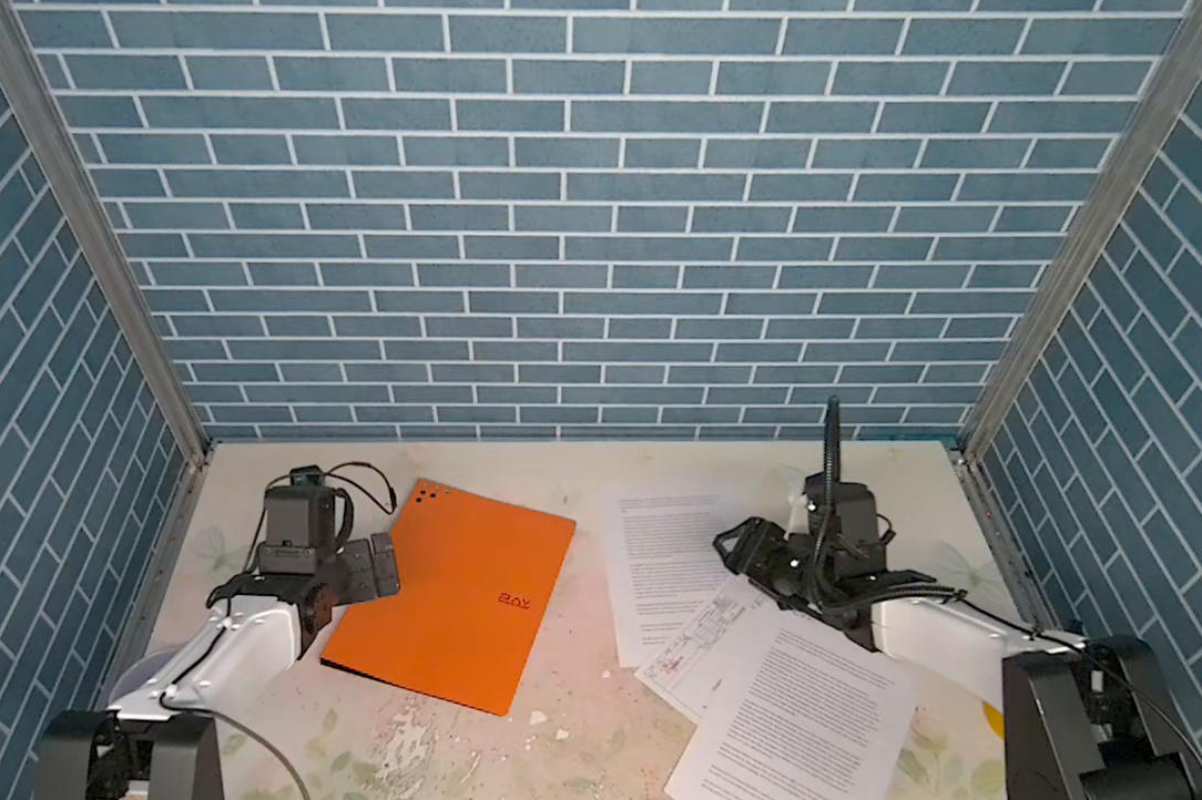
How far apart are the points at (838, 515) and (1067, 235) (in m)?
0.570
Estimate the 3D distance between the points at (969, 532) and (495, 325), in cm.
72.6
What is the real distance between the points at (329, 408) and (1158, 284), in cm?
106.8
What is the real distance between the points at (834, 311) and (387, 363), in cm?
62.5
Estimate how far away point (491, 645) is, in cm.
101.0
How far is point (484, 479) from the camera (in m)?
1.189
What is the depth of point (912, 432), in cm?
128.3
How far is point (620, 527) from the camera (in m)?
1.148
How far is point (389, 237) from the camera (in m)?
1.015
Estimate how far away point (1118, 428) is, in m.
0.967
